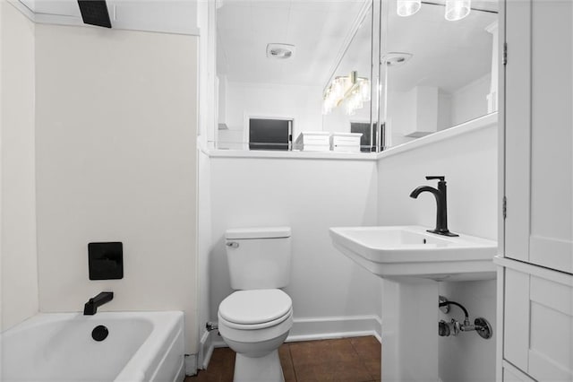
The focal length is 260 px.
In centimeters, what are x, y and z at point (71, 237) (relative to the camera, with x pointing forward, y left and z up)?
(134, 110, -24)

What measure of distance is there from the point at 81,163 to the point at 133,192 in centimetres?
29

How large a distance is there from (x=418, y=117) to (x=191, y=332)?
1783 millimetres

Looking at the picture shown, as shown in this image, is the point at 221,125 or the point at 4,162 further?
the point at 221,125

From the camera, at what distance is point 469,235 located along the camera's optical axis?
1107 millimetres

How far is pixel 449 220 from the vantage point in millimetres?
1244

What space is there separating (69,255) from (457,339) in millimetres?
1935

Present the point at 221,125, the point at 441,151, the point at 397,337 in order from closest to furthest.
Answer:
the point at 397,337 < the point at 441,151 < the point at 221,125

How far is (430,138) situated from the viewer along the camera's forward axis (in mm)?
1324

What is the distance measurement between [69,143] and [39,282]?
72 cm

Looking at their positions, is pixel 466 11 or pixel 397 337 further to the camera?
pixel 466 11

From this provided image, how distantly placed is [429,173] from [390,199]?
1.38 feet

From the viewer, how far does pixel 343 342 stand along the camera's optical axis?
5.85ft

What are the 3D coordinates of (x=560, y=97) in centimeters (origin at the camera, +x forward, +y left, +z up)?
(50, -53, 18)

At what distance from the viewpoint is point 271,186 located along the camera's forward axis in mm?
1832

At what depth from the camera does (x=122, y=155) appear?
1359 millimetres

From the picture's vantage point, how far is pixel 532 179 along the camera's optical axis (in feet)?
1.83

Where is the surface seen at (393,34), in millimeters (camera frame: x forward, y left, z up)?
(1803, -738, 1077)

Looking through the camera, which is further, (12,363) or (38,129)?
(38,129)

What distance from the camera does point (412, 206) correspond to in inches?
59.9

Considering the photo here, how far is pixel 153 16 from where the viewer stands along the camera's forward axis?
136 cm

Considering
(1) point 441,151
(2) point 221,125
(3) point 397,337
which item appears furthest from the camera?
(2) point 221,125

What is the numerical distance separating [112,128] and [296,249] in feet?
4.32
